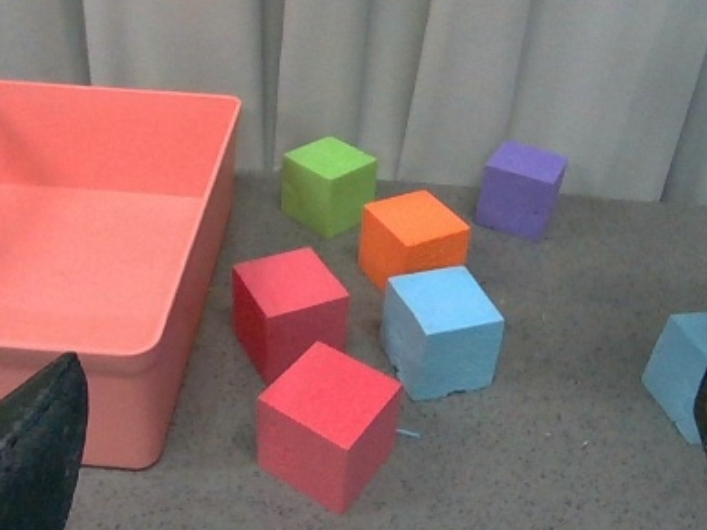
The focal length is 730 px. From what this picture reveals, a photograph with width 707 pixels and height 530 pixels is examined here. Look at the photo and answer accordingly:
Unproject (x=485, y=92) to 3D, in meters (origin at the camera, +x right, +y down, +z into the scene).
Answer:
(0.120, -0.158, 0.668)

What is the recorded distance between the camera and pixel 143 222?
631 mm

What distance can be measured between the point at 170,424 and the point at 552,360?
10.66 inches

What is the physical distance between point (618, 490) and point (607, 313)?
0.18m

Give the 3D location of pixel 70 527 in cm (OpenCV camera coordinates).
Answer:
(-15.2, 14.1, 38.5)

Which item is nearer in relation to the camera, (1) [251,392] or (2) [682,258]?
(1) [251,392]

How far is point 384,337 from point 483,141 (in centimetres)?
26.9

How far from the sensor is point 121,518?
0.39m

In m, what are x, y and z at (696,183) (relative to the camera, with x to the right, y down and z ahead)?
(0.341, -0.081, 0.738)

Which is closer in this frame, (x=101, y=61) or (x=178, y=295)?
(x=178, y=295)

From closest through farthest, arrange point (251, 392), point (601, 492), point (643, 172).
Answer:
1. point (601, 492)
2. point (251, 392)
3. point (643, 172)

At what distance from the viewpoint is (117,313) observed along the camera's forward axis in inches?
20.90

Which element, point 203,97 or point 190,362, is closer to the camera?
point 190,362

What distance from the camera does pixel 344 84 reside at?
0.67 metres

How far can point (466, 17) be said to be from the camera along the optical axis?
2.057 feet

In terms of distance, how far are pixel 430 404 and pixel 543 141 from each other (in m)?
0.34

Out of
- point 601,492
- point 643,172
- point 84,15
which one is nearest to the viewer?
point 601,492

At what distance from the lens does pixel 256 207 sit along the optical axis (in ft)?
2.21

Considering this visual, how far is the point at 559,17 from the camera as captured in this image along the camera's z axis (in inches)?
25.23

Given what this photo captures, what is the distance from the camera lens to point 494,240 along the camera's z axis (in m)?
0.66

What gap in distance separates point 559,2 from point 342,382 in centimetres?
41.2

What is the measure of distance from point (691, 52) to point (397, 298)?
0.38m

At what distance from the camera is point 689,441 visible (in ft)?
1.56
